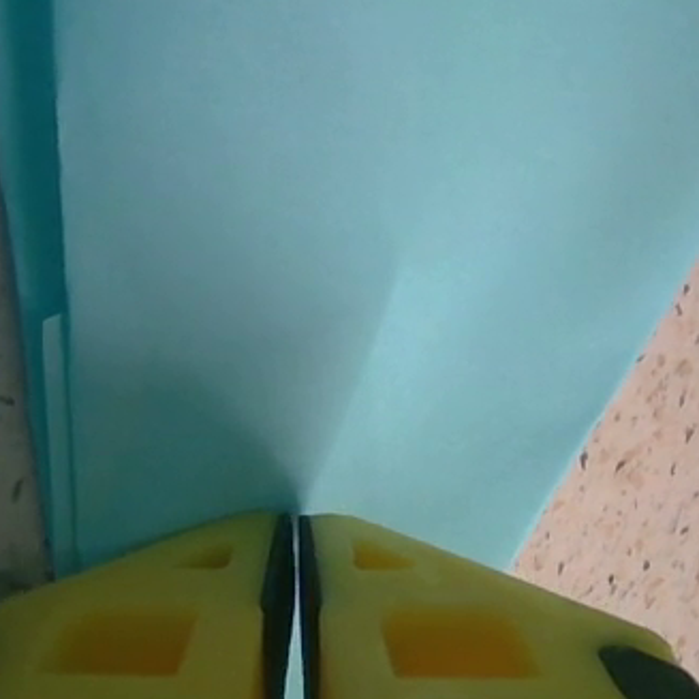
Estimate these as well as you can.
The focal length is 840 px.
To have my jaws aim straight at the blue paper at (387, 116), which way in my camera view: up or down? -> up
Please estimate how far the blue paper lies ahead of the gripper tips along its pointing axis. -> 14 mm
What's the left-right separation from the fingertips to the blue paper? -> 9 mm to the right
